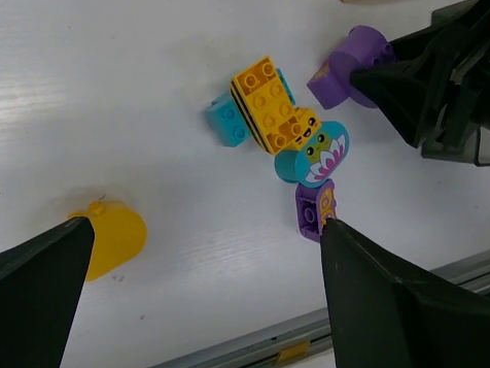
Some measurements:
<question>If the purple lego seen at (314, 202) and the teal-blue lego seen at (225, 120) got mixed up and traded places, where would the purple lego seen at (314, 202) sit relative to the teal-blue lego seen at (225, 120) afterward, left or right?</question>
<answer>Left.</answer>
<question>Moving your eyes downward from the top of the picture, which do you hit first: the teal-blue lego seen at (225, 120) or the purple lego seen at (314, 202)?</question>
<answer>The teal-blue lego.</answer>
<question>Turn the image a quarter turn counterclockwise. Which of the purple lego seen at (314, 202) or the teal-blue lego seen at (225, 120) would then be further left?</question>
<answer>The teal-blue lego.</answer>
